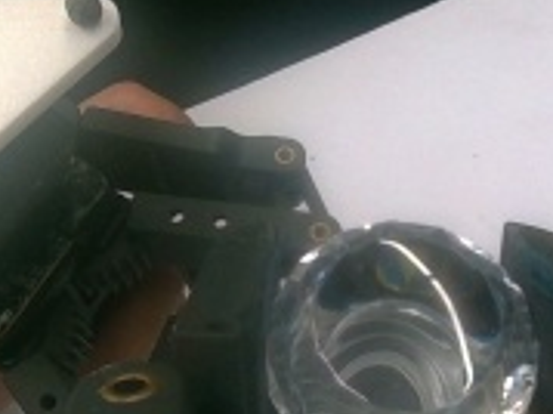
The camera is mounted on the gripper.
### Could you work out the distance between the surface at x=248, y=29 and the surface at x=505, y=84?
A. 0.287 meters
B. 0.628 meters
B

### How far is the surface at x=452, y=211 from where the picture was taken?
A. 0.520 meters
B. 0.336 meters
B

### Of the surface at x=375, y=205 and the surface at x=329, y=23, which lies nearer to the camera?
A. the surface at x=329, y=23
B. the surface at x=375, y=205
B

### Tell me the distance from the viewpoint to the surface at x=285, y=4.
A. 1.038 meters
B. 0.270 meters
C. 0.530 meters
D. 0.138 meters
A

### Is the surface at x=248, y=29 nearer the camera than the surface at x=486, y=214, or is it the reverse?
A. the surface at x=248, y=29
B. the surface at x=486, y=214
B

### Please give distance of the surface at x=452, y=211 from the surface at x=375, y=205.
A. 0.042 meters
B. 0.070 meters
C. 0.195 meters
D. 0.116 meters
A

### Camera distance of the surface at x=505, y=84?
A. 0.997 meters
B. 0.418 meters
C. 0.645 meters
D. 0.270 meters
B

### What is the Euclidean distance between the surface at x=285, y=4 and the surface at x=329, y=23?
A. 0.069 meters
B. 0.163 meters
C. 0.106 meters
D. 0.250 meters
C

